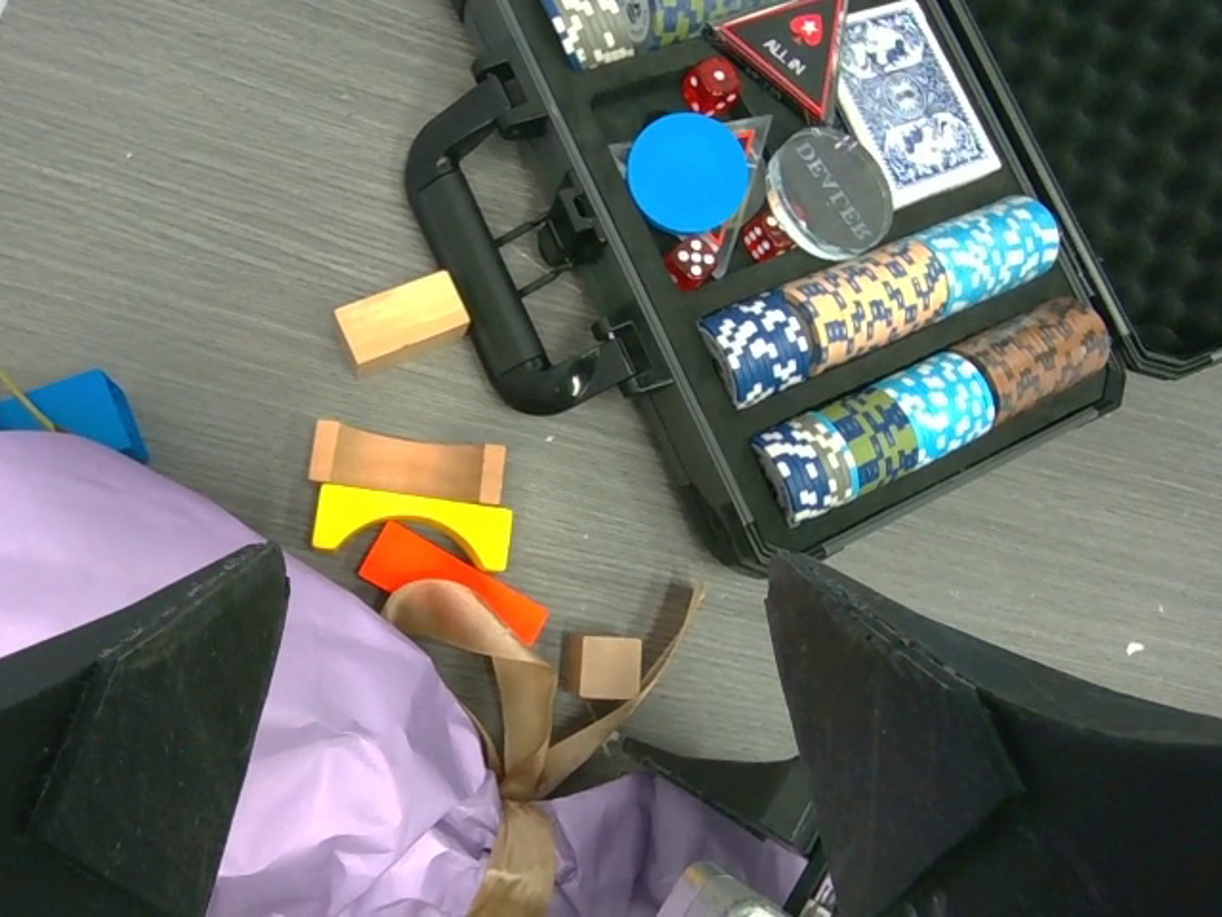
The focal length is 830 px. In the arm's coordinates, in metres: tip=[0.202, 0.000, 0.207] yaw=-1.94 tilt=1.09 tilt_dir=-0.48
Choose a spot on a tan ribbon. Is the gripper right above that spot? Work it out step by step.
Tan ribbon: at (434, 610)
Where the gripper would land: (428, 599)
Offset right in the image ~ 0.003 m
Offset up in the image ~ -0.004 m
Image right, in the arm's axes = (cos(yaw), sin(yaw)) = (cos(-1.94), sin(-1.94)) = (-0.361, -0.933)
Image up, in the arm's axes = (-sin(yaw), cos(yaw)) = (0.933, -0.361)
Move = offset right * image right + offset up * image up = 0.003 * (-0.361, -0.933) + (-0.004) * (0.933, -0.361) = (-0.005, -0.001) m
Target = tip + move = (0.202, 0.000) + (-0.005, -0.001) = (0.197, -0.001) m
Distance to move = sqrt((-0.005)**2 + (-0.001)**2) = 0.005 m
Lined up (within 0.02 m)? 0.005 < 0.02, so yes
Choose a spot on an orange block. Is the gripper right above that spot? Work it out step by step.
Orange block: at (405, 562)
Where the gripper would land: (428, 599)
Offset right in the image ~ -0.009 m
Offset up in the image ~ 0.014 m
Image right, in the arm's axes = (cos(yaw), sin(yaw)) = (cos(-1.94), sin(-1.94)) = (-0.361, -0.933)
Image up, in the arm's axes = (-sin(yaw), cos(yaw)) = (0.933, -0.361)
Move = offset right * image right + offset up * image up = -0.009 * (-0.361, -0.933) + 0.014 * (0.933, -0.361) = (0.016, 0.003) m
Target = tip + move = (0.202, 0.000) + (0.016, 0.003) = (0.218, 0.003) m
Distance to move = sqrt(0.016**2 + 0.003**2) = 0.016 m
Lined up (within 0.02 m)? 0.016 < 0.02, so yes
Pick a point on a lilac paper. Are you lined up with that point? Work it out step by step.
Lilac paper: at (12, 533)
Where the gripper would land: (428, 599)
Offset right in the image ~ -0.122 m
Offset up in the image ~ 0.013 m
Image right, in the arm's axes = (cos(yaw), sin(yaw)) = (cos(-1.94), sin(-1.94)) = (-0.361, -0.933)
Image up, in the arm's axes = (-sin(yaw), cos(yaw)) = (0.933, -0.361)
Move = offset right * image right + offset up * image up = -0.122 * (-0.361, -0.933) + 0.013 * (0.933, -0.361) = (0.056, 0.109) m
Target = tip + move = (0.202, 0.000) + (0.056, 0.109) = (0.258, 0.109) m
Distance to move = sqrt(0.056**2 + 0.109**2) = 0.123 m
Lined up (within 0.02 m)? 0.123 >= 0.02, so no
